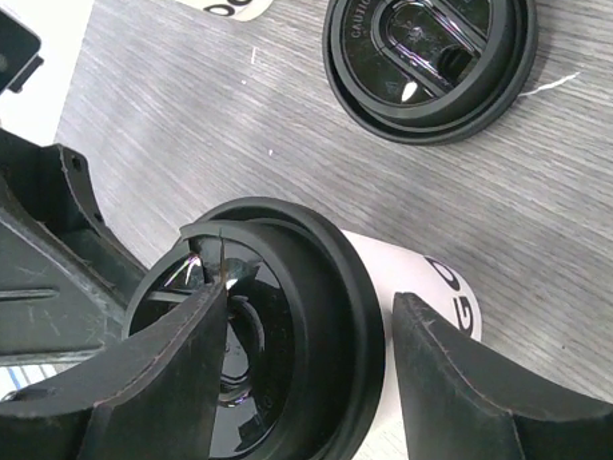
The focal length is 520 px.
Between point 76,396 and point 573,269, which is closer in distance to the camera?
point 76,396

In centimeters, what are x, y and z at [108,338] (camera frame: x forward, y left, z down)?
(17.3, 6.5, 3.6)

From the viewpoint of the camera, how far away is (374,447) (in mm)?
253

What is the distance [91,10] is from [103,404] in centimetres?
50.6

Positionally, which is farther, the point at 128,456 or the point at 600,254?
the point at 600,254

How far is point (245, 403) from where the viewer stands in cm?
13.7

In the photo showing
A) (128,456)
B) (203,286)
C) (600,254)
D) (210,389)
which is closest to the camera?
(128,456)

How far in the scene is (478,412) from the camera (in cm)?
6.5

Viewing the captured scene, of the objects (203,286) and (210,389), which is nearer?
(210,389)

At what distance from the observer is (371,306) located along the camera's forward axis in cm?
13.9

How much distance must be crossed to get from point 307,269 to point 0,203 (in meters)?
0.113

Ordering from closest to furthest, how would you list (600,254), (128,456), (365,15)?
1. (128,456)
2. (600,254)
3. (365,15)

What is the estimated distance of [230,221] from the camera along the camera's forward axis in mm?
153

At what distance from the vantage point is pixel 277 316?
0.136 metres

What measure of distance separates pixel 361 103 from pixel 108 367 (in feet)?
0.555

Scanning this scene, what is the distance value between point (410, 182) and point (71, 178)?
0.518ft

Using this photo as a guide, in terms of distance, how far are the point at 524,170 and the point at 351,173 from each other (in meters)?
0.090

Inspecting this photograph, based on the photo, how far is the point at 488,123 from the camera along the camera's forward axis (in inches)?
8.52

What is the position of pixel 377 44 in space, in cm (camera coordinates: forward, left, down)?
(21.5, -2.9, -7.6)

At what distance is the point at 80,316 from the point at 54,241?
0.093ft

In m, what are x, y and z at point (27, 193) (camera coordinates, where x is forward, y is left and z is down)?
(0.230, 0.122, -0.016)

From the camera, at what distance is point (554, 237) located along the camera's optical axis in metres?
0.206

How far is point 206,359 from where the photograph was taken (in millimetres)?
113
